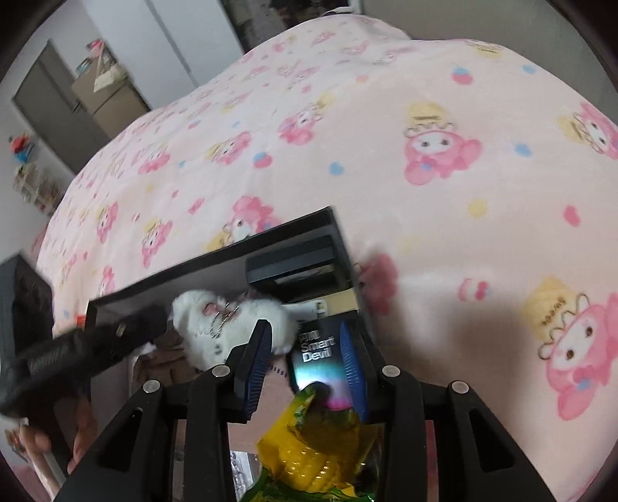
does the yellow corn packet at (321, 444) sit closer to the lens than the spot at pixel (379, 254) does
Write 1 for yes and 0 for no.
1
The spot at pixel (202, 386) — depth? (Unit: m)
0.067 m
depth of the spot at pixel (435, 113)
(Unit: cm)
18.4 cm
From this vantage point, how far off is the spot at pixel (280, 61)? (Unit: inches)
19.9 in
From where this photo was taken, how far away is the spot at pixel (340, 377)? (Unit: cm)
16.2 cm
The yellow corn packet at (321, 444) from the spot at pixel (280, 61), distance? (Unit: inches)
31.5 in
